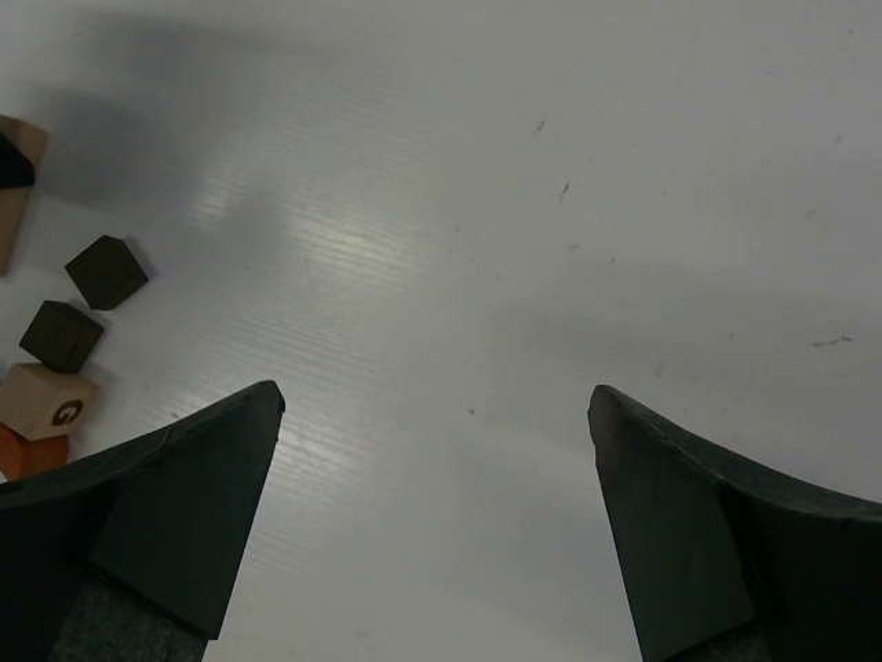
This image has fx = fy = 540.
> Which is closer to the fingertips of the gripper in this image, the longer tan block at pixel <25, 137> or the reddish-brown block at pixel <25, 458>?
The reddish-brown block.
> Should the gripper move to the right or to the left in order to pull away from the light tan block at pixel <44, 403>?
Right.
> OK, so which way does the dark cube at pixel <105, 272> need to be slid to line up with the gripper, left or right in this view?
Right.
